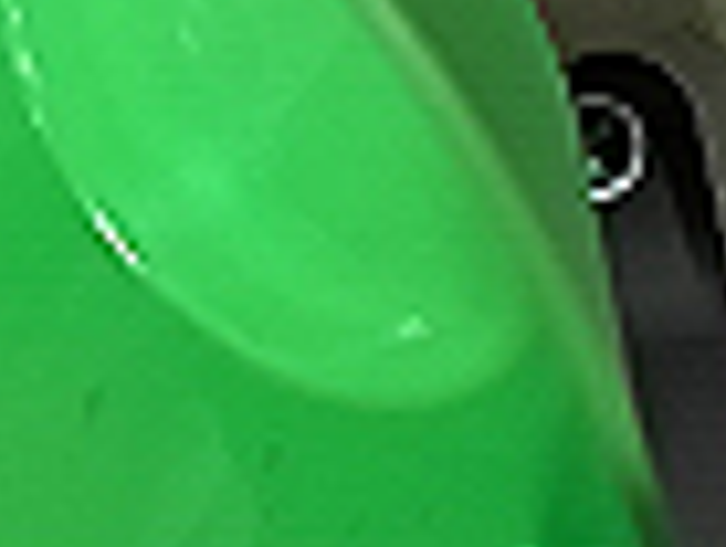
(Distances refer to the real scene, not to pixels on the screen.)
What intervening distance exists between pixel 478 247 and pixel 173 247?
0.07 m

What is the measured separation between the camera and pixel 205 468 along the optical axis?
20.9cm

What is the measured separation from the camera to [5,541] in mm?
210

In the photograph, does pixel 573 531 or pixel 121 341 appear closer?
pixel 573 531

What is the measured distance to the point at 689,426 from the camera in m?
0.47

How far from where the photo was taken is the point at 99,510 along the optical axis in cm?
20.9

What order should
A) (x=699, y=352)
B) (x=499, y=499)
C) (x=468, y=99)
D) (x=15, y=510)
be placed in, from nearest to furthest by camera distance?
(x=468, y=99) < (x=499, y=499) < (x=15, y=510) < (x=699, y=352)

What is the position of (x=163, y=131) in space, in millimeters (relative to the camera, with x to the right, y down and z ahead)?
(-42, -30, 202)

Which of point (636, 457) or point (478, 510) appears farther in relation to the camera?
point (478, 510)

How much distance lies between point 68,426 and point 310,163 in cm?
7.8

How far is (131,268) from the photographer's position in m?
0.22

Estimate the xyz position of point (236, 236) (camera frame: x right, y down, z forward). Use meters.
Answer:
(-0.027, -0.008, 0.206)

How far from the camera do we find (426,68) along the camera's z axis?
0.337ft

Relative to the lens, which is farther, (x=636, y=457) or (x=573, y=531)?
(x=573, y=531)

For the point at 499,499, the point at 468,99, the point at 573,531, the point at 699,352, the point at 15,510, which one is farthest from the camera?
the point at 699,352

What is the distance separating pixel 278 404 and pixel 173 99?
69mm

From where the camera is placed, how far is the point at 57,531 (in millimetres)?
209

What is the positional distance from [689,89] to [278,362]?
333 mm

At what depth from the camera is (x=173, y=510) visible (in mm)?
208

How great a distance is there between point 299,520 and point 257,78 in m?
0.09

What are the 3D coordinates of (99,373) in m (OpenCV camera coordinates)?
(-0.056, 0.021, 0.213)

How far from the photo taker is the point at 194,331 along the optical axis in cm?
21.5
